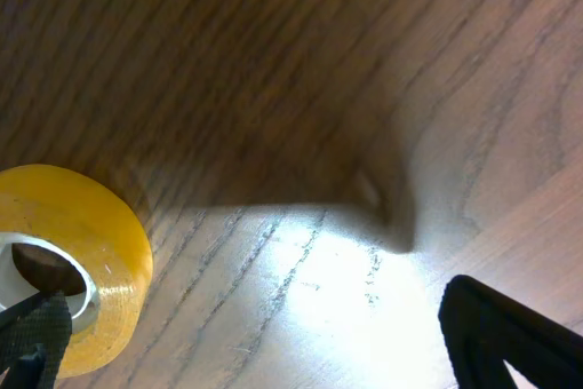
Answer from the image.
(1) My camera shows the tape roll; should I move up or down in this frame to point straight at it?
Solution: Up.
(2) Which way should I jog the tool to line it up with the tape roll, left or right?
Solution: Left.
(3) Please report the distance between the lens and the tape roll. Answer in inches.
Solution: 3.3 inches.
